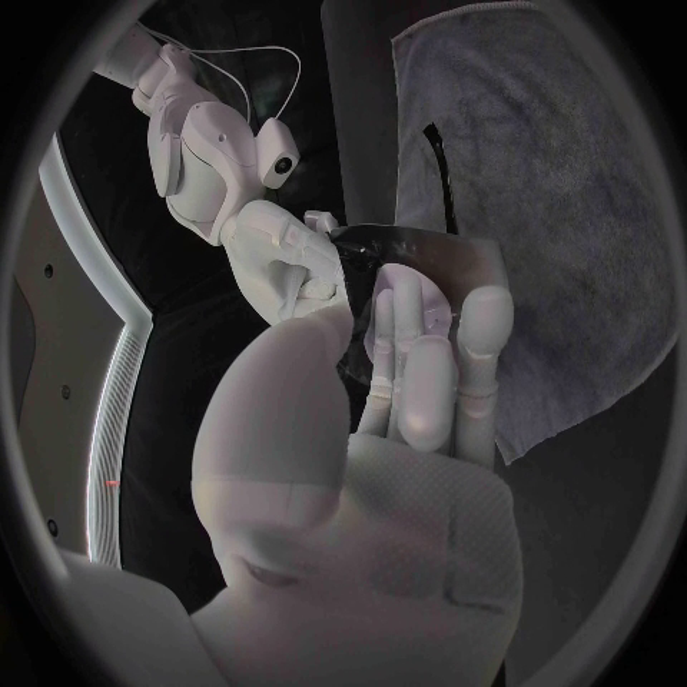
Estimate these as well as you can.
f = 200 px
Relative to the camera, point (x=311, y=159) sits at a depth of 89.0 cm.
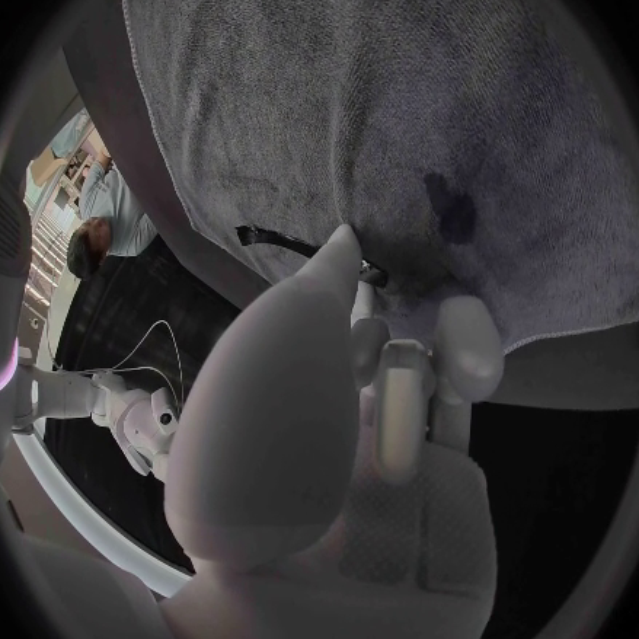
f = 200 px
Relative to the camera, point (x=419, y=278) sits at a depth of 10.9 cm.
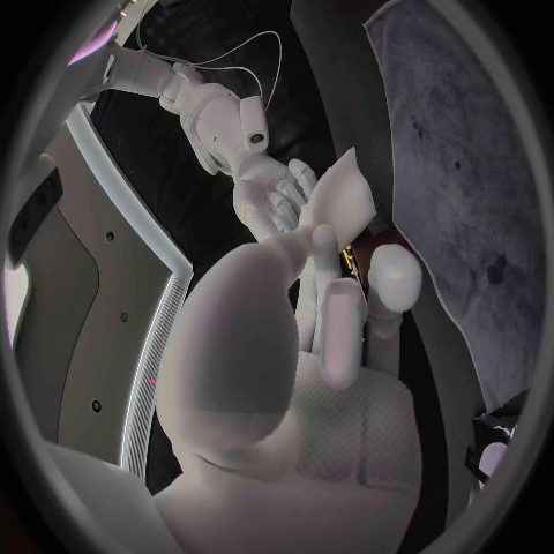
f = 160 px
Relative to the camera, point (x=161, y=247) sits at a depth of 129.9 cm.
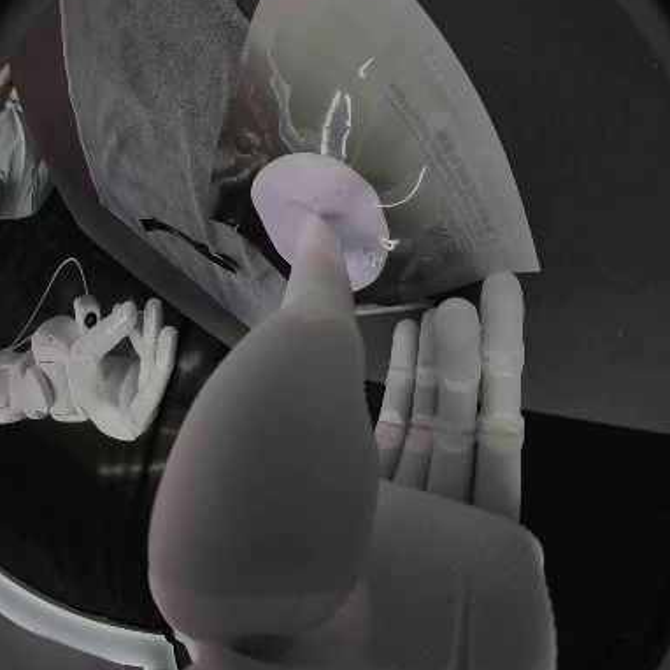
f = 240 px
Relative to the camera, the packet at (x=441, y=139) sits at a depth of 6.9 cm.
